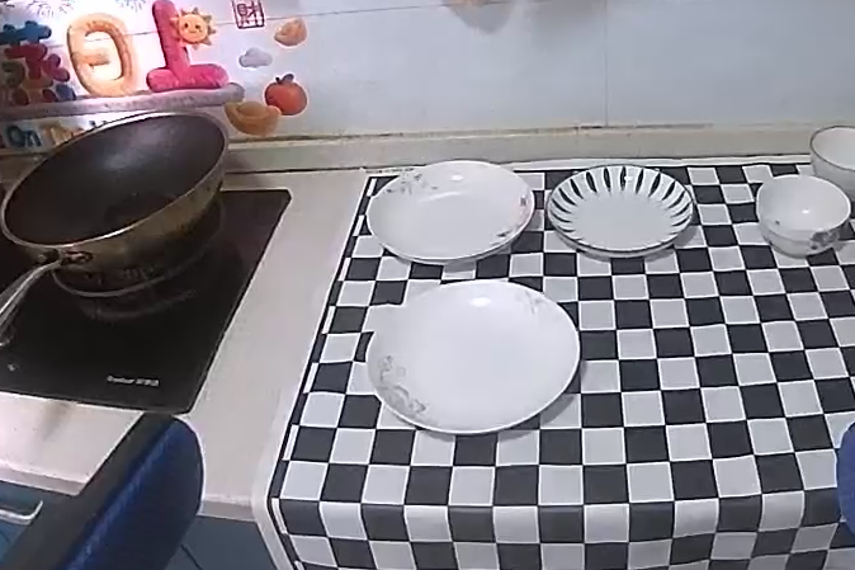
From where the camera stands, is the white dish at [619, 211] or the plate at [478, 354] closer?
plate

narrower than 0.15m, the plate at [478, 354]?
No

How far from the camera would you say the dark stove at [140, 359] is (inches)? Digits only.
33.6

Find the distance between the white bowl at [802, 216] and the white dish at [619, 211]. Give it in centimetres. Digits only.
24.8

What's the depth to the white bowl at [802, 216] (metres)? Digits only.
0.977

